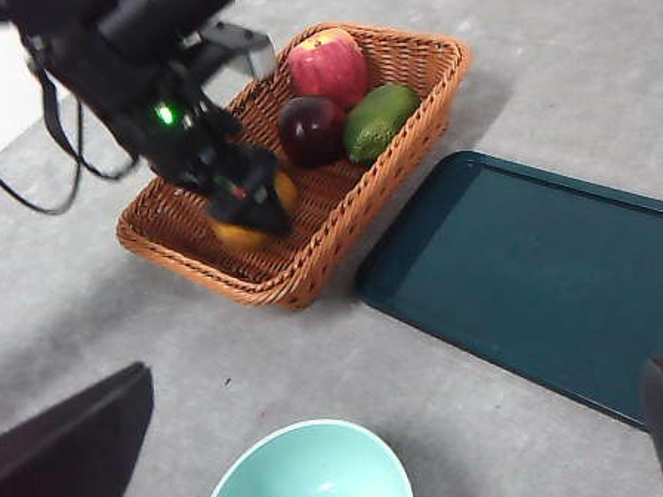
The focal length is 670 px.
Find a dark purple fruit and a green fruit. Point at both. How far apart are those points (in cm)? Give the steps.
Dark purple fruit: at (310, 127), depth ≈ 54.6 cm
Green fruit: at (381, 120), depth ≈ 53.4 cm
Gap across the image ≈ 5.9 cm
Depth gap = 54.6 - 53.4 = 1.2 cm
Distance = sqrt(gap across the image^2 + depth gap^2) = sqrt(5.9^2 + 1.2^2) = 6.0 cm
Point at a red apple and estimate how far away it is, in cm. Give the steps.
Location: (329, 65)
Edges: (294, 90), (364, 55)
Span in the image = sqrt((364 - 294)^2 + (90 - 55)^2) = 78 px
Real span ≈ 7.0 cm
Distance from the camera = focal length * real span / span in the image = 670 * 7.0 / 78 = 60.1 cm
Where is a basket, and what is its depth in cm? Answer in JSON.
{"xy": [415, 52], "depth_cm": 58.9}
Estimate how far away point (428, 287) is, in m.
0.483
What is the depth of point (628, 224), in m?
0.473
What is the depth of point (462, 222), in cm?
51.4
